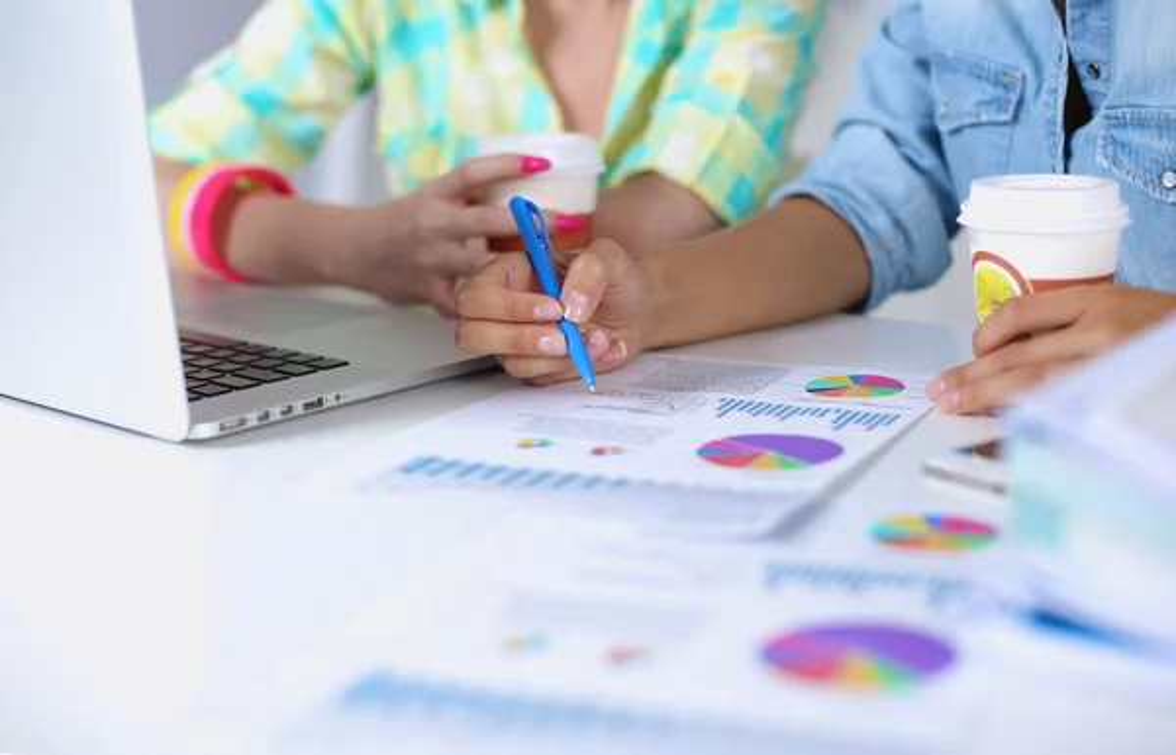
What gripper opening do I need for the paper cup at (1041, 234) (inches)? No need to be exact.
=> 3
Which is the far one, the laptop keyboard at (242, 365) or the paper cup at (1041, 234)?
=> laptop keyboard
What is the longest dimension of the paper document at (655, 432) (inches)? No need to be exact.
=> 12
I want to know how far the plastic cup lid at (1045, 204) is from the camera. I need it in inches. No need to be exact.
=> 43
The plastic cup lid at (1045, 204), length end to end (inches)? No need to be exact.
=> 3
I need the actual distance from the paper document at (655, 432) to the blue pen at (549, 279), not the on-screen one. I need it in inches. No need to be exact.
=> 6
